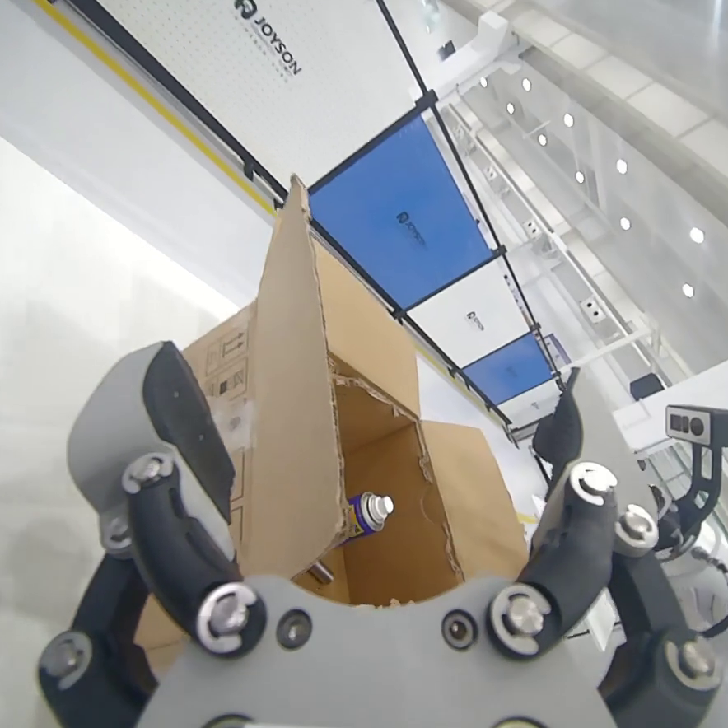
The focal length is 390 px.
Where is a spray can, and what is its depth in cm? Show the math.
Location: (363, 511)
Opposite edges: (369, 492), (369, 534)
Apparent size = 534 − 492 = 42 px
Physical size ≈ 4.6 cm
Distance = focal length × physical size / apparent size = 390 × 4.6 / 42 = 42.7 cm
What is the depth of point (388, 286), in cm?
326.8
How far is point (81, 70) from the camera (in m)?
1.455
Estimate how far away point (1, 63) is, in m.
1.114
